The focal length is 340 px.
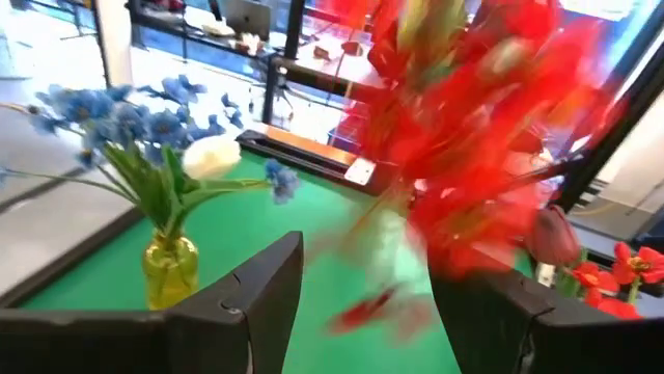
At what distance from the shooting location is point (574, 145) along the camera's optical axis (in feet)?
2.13

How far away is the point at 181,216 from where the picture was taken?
369 mm

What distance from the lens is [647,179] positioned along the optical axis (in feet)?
9.69

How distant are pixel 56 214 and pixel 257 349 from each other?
195.3cm

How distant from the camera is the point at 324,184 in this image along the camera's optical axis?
812mm

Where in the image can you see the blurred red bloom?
(467, 135)

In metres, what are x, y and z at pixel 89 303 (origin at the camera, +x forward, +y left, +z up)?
(0.442, 0.325, -0.149)

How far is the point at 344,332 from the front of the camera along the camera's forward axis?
1.605 feet

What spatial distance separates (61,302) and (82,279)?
3.9cm

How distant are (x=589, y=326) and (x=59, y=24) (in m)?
4.44

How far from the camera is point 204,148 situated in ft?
0.82

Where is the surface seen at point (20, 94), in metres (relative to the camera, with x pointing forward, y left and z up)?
(2.446, 2.308, 0.717)

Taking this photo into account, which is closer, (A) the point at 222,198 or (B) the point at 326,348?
(B) the point at 326,348

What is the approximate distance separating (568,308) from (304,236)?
1.951ft

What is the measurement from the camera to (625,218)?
10.027ft

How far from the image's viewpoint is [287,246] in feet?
0.30

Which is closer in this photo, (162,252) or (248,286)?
(248,286)

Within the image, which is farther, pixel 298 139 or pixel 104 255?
pixel 298 139
